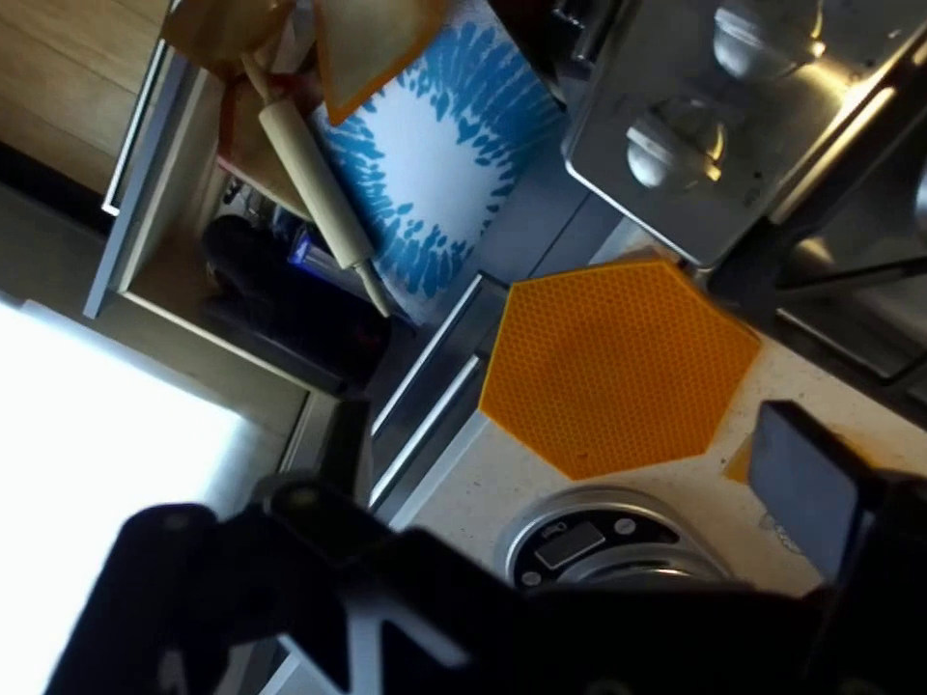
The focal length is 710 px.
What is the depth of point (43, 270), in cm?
124.5
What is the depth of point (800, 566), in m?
0.554
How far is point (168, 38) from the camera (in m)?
0.816
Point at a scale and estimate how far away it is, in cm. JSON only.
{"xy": [575, 543], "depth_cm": 54.4}
